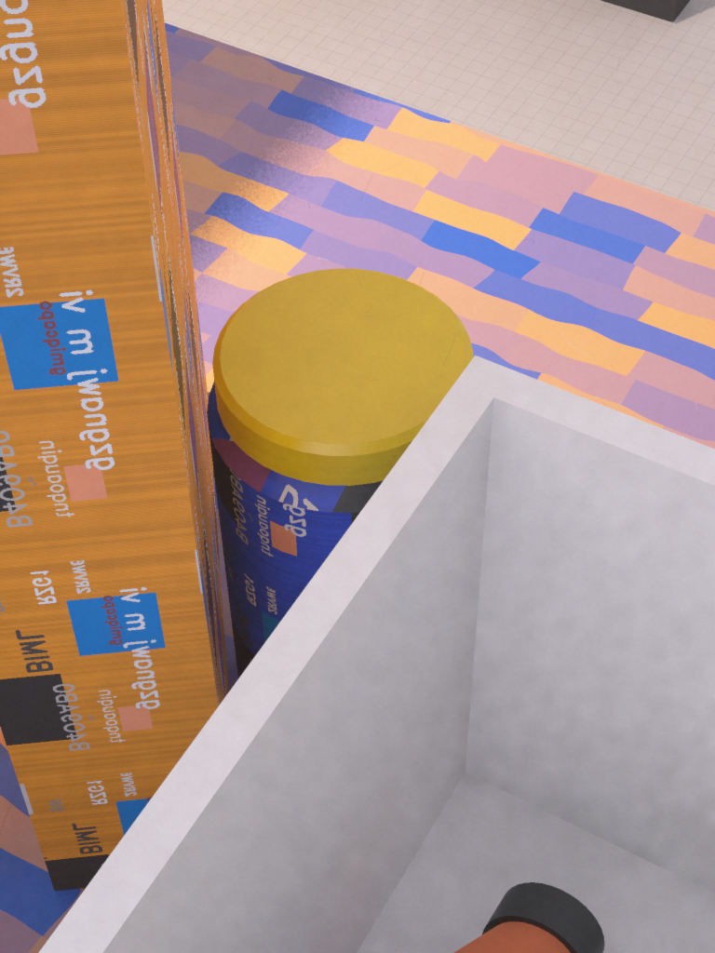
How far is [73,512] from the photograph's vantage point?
35.3cm

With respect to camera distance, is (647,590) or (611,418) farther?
(647,590)

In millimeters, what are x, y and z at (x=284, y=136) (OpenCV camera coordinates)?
(-31, -145, 706)

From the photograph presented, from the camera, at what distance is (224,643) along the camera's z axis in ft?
1.746

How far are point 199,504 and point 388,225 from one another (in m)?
0.282

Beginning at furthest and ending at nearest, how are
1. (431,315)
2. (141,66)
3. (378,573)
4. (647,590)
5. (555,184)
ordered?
1. (555,184)
2. (431,315)
3. (647,590)
4. (378,573)
5. (141,66)

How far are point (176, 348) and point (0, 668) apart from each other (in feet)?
0.309

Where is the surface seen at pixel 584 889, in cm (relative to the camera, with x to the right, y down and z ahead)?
(6.5, 11.9, 47.8)

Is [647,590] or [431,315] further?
[431,315]

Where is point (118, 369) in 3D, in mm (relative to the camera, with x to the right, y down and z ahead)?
(-46, -21, 322)

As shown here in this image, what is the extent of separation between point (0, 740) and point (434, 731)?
149 mm

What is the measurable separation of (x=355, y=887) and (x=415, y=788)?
0.033 meters

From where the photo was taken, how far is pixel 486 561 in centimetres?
42.1

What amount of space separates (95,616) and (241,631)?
101mm

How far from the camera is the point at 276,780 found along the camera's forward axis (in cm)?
34.1

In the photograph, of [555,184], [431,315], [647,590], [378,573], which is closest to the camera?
[378,573]

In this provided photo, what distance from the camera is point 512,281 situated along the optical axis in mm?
647

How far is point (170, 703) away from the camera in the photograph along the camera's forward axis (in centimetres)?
41.3

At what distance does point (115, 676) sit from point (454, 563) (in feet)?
0.284

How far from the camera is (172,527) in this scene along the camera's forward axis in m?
0.360

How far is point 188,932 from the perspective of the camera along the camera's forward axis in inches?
12.92

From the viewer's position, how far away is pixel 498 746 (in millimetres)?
482
